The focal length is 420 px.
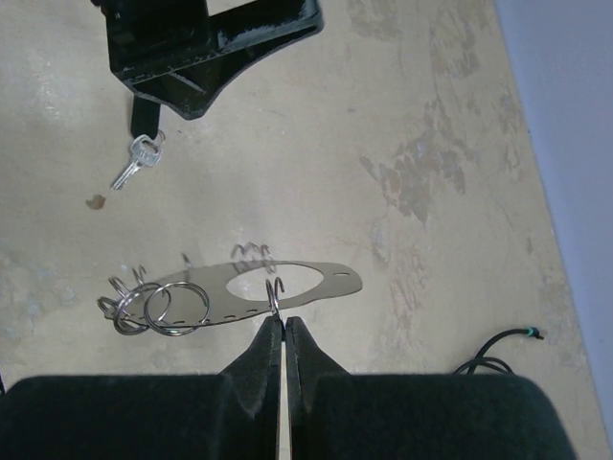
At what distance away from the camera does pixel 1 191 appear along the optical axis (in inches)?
11.36

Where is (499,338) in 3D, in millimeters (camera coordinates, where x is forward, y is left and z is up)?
(535, -245, -139)

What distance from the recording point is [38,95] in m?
0.308

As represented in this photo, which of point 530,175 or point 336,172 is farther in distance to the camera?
point 530,175

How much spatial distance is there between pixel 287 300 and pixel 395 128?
246 millimetres

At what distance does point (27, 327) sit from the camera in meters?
0.286

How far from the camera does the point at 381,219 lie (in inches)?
18.54

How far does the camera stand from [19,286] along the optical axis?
28.7 cm

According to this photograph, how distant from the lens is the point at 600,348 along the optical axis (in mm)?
660

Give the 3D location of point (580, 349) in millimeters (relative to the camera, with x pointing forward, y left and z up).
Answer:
(648, -421, -184)

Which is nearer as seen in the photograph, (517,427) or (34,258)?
(517,427)

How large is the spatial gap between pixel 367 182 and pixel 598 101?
15.18 inches

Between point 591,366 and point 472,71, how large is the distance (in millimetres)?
489

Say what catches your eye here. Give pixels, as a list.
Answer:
- keyring [177,309]

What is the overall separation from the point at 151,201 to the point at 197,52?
192mm

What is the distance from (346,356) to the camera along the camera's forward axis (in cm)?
42.3

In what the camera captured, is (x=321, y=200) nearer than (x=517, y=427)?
No

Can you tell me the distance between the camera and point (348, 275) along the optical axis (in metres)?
0.437
